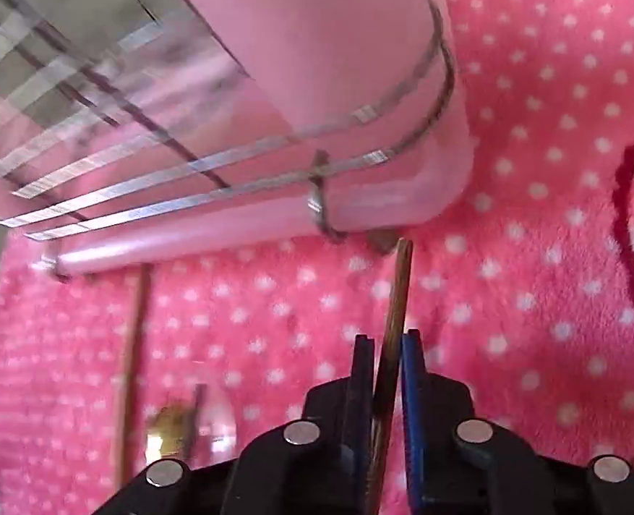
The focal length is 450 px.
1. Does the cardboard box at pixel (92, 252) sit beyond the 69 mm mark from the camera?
Can't see any cardboard box.
